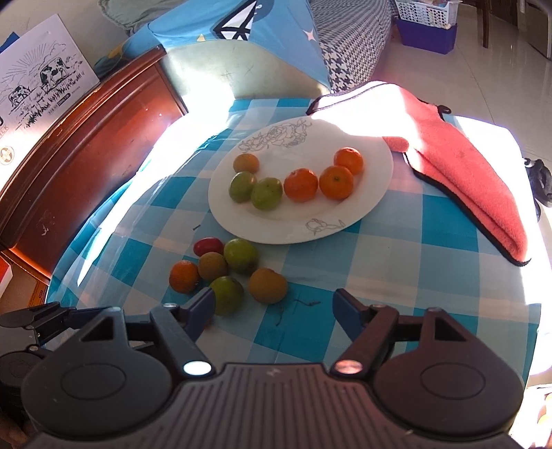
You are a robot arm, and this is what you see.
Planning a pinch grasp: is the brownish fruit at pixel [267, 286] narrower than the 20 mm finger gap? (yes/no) no
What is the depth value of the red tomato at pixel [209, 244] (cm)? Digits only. 24.4
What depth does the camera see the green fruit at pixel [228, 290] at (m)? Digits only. 0.199
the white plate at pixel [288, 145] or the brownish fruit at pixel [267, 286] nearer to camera brownish fruit
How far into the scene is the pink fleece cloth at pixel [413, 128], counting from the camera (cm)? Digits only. 22.3
